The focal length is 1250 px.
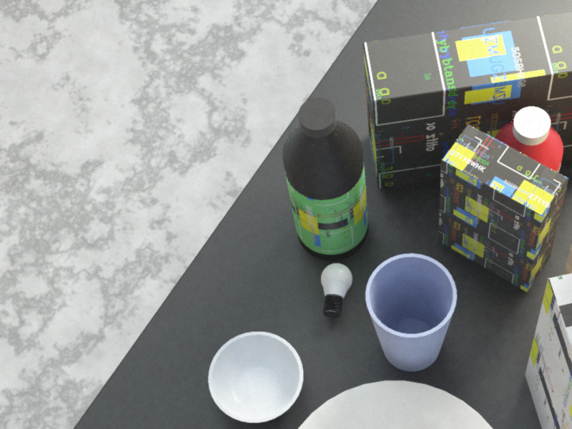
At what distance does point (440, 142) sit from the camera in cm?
112.6

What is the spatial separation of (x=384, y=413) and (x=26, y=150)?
1317mm

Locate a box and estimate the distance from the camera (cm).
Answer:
(499, 206), 102.6 cm

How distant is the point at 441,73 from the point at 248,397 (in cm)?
33.1

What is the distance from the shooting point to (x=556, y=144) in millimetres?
1068

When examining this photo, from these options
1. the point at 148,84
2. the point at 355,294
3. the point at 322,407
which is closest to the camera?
the point at 322,407

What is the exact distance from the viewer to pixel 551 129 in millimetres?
1076

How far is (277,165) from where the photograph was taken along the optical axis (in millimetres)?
1214

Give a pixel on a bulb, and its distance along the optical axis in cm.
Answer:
(335, 288), 112.4 cm

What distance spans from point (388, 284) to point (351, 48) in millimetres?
307

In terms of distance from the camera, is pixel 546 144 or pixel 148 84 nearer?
pixel 546 144

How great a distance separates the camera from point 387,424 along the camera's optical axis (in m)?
1.081

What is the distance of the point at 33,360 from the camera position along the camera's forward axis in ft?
6.755

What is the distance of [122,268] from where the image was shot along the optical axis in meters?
2.119

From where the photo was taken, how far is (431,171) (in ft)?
3.847

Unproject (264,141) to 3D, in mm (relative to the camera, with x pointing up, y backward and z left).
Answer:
(128, -2204, 39)

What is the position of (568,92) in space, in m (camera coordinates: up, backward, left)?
(0.105, -1.074, -0.243)

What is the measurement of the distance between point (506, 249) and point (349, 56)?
29.0cm

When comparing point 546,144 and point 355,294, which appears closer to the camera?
point 546,144
